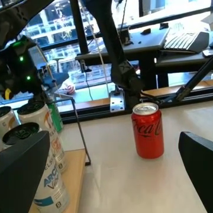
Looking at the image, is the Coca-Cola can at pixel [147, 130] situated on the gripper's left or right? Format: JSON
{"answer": "right"}
